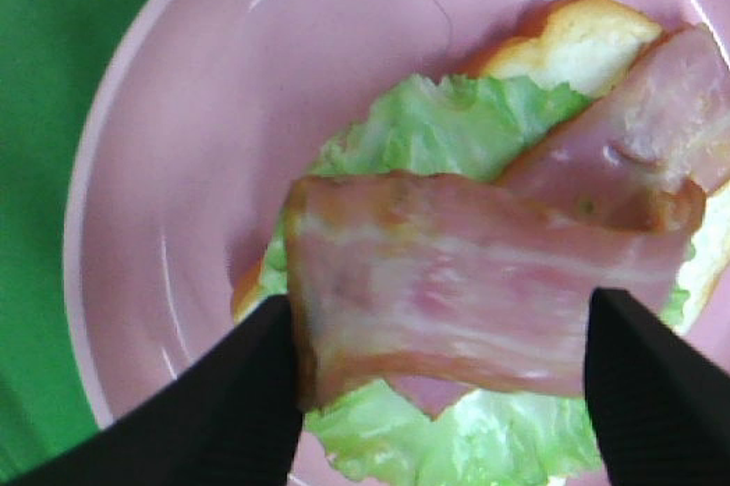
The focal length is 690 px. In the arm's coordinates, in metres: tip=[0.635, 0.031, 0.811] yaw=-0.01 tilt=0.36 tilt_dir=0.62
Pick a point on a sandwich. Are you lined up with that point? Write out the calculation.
Sandwich: at (447, 236)
Going straight down, the gripper lands at: (442, 340)
Error right in the image ≈ 0.002 m
Error up in the image ≈ 0.018 m
Image right, in the arm's axes = (cos(yaw), sin(yaw)) = (cos(-0.01), sin(-0.01)) = (1.000, -0.010)
Image up, in the arm's axes = (-sin(yaw), cos(yaw)) = (0.010, 1.000)
Move = error right × image right + error up × image up = 0.002 × (1.000, -0.010) + 0.018 × (0.010, 1.000) = (0.002, 0.018) m
Target = tip + move = (0.635, 0.031) + (0.002, 0.018) = (0.637, 0.049) m
Length of the move = √(0.002² + 0.018²) = 0.018 m
Lined up (within 0.02 m)? 0.018 < 0.02, so yes
